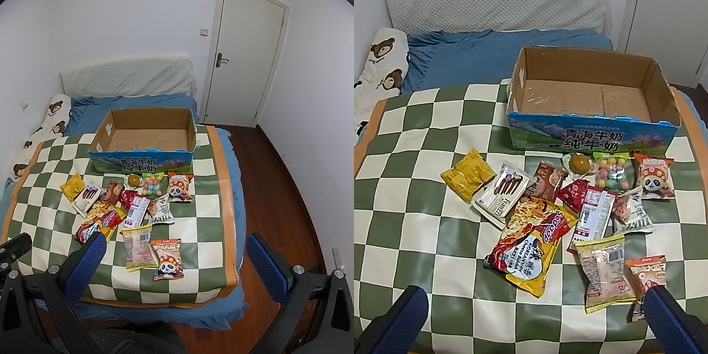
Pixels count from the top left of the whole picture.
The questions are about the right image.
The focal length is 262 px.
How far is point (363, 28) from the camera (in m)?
1.021
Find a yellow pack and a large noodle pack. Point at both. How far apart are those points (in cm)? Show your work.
Yellow pack: pixel (468, 175), depth ≈ 50.0 cm
Large noodle pack: pixel (529, 245), depth ≈ 44.7 cm
Gap across the image ≈ 17.8 cm
Depth gap = 50.0 - 44.7 = 5.3 cm
Distance = √(gap across the image² + depth gap²) = √(17.8² + 5.3²) = 18.6 cm
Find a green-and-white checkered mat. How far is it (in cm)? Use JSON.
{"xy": [398, 220], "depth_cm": 46.1}
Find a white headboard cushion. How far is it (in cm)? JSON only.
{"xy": [495, 7], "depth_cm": 133.9}
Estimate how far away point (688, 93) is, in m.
1.938
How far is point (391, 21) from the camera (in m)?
1.289
